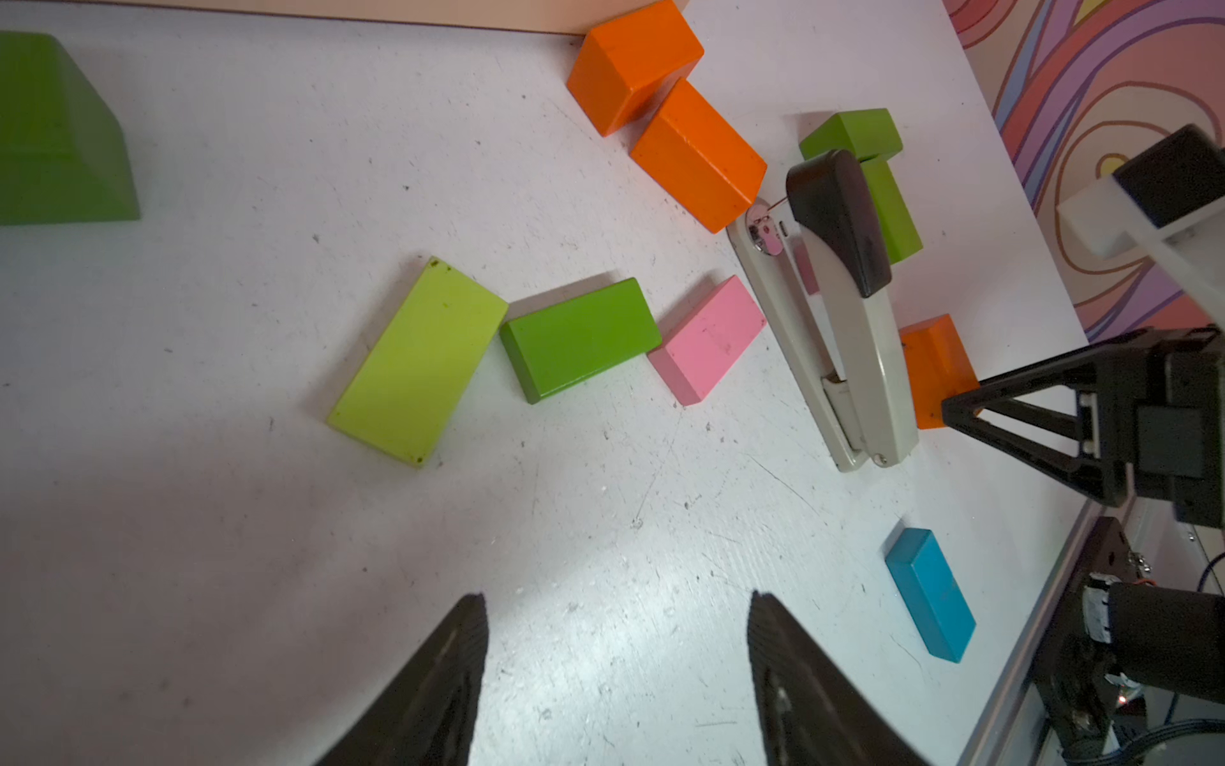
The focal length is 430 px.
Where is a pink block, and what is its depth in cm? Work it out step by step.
Pixel: (704, 346)
Opposite edges: (687, 317), (732, 364)
Size in the image = sqrt((732 - 687)^2 + (364 - 317)^2) = 65 px
True size ≈ 3.0 cm
Depth = focal length * true size / size in the image = 430 * 3.0 / 65 = 19.8 cm
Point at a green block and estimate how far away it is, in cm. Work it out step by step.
Pixel: (393, 410)
Opposite edges: (372, 445), (476, 283)
Size in the image = sqrt((476 - 372)^2 + (445 - 283)^2) = 193 px
True size ≈ 5.8 cm
Depth = focal length * true size / size in the image = 430 * 5.8 / 193 = 12.9 cm
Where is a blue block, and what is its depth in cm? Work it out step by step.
Pixel: (916, 562)
Opposite edges: (907, 607), (956, 583)
Size in the image = sqrt((956 - 907)^2 + (607 - 583)^2) = 55 px
True size ≈ 3.1 cm
Depth = focal length * true size / size in the image = 430 * 3.1 / 55 = 24.2 cm
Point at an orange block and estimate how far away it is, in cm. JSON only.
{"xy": [640, 52], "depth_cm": 18.7}
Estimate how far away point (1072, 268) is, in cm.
48.5
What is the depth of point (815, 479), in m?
0.23
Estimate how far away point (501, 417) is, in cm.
15.8
